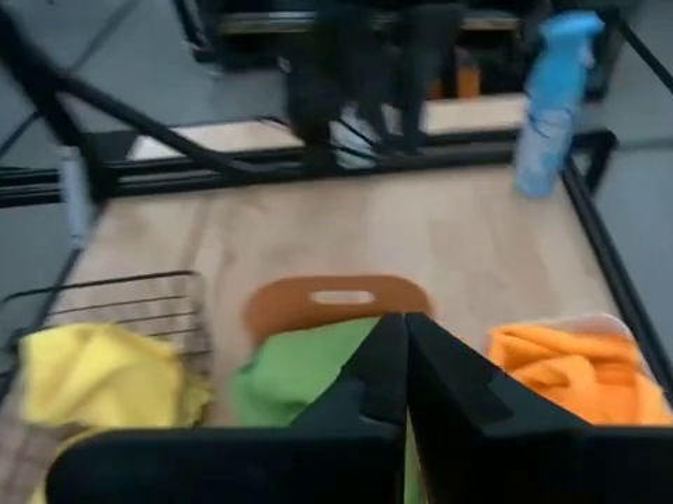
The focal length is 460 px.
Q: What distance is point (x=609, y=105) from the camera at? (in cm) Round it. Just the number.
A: 207
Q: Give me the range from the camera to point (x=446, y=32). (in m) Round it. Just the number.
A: 0.24
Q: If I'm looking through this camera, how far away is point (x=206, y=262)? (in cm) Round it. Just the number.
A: 64
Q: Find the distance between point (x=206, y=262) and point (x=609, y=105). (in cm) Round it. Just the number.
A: 217
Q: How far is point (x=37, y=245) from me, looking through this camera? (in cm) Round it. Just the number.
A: 74
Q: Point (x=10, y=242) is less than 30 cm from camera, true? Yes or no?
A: no
